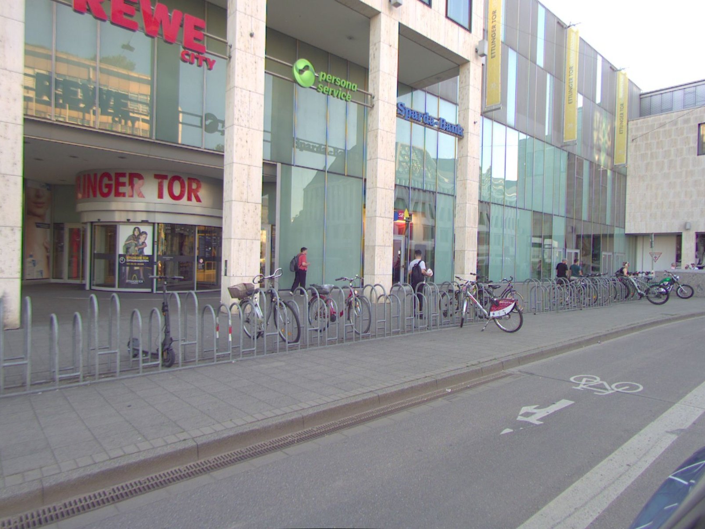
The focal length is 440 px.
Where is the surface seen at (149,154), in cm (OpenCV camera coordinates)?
(-613, -318, 1284)

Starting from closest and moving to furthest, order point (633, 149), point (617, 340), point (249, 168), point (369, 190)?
point (617, 340) → point (249, 168) → point (369, 190) → point (633, 149)

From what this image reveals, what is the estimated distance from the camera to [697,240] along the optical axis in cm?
3671

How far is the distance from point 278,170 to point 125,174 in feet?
17.0

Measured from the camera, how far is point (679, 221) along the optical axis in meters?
37.6

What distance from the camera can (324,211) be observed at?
1682 cm

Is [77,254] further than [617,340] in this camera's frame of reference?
Yes

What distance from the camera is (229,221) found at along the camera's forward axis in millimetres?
10783

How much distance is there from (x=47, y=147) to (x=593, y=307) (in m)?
16.9

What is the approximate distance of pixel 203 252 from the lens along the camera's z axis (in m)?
16.1

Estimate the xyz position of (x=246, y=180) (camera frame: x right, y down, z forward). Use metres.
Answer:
(-2.67, -2.04, 10.91)

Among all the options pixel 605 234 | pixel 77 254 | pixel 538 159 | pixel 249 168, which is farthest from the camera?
pixel 605 234

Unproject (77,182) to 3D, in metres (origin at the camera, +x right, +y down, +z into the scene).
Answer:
(-10.00, -2.87, 15.37)

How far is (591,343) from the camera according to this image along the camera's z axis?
846cm

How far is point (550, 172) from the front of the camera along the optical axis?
29673mm

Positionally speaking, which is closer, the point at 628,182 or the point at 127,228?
the point at 127,228

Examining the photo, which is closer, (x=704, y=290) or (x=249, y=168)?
(x=249, y=168)

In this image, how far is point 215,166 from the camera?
47.7 ft

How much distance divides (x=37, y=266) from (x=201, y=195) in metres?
8.56

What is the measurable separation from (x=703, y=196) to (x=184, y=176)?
4018cm

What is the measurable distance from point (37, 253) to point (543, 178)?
1117 inches

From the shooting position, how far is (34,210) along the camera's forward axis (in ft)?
57.9

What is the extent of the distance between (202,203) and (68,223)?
24.3 feet
